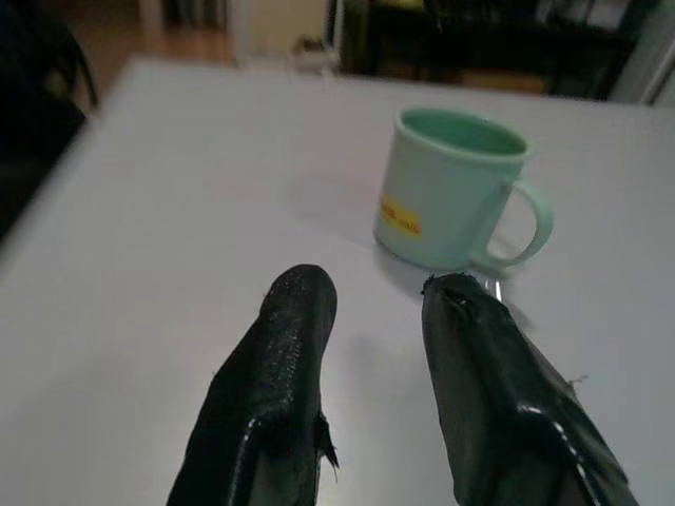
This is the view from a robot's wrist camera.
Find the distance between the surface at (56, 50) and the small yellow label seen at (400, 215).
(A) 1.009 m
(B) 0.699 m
(A)
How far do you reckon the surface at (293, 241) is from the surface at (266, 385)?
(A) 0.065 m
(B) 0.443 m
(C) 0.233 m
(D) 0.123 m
(C)
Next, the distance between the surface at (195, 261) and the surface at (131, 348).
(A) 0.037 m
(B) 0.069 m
(B)
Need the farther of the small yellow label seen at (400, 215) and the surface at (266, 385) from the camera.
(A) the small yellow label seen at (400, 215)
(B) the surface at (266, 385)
(A)
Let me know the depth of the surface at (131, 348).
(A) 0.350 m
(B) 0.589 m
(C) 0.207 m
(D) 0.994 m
(C)
